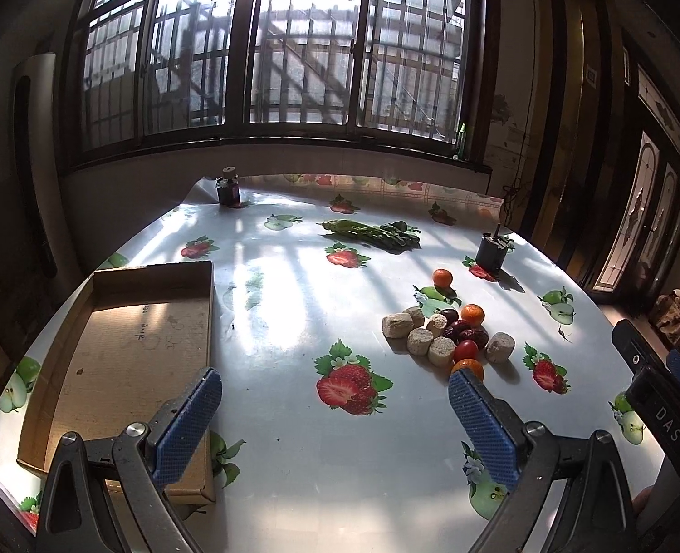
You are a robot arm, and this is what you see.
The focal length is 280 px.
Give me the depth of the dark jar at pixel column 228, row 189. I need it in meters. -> 0.627 m.
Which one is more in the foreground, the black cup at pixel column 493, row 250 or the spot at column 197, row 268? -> The spot at column 197, row 268.
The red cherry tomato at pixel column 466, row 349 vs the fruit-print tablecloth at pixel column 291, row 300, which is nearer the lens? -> The red cherry tomato.
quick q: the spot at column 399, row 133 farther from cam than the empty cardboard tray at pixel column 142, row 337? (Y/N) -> Y.
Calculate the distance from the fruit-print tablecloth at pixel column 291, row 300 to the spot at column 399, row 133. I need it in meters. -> 1.254 m.
